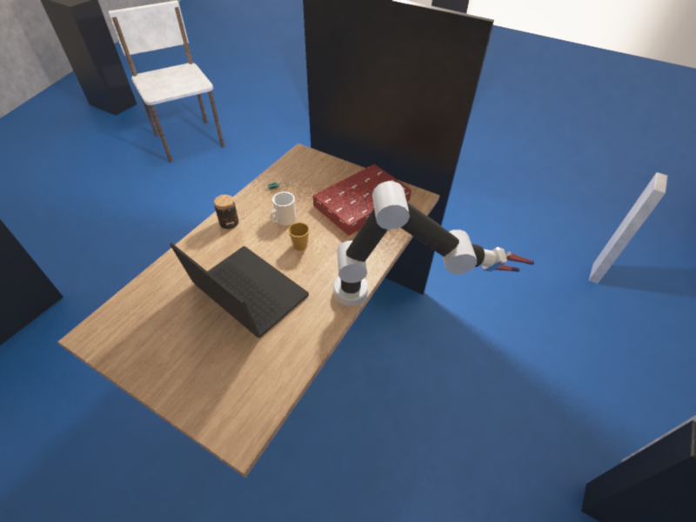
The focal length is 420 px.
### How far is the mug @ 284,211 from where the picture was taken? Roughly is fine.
~1.4 m

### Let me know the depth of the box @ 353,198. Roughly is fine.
~1.5 m

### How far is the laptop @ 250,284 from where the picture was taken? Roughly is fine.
~1.3 m

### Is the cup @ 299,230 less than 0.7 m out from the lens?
no

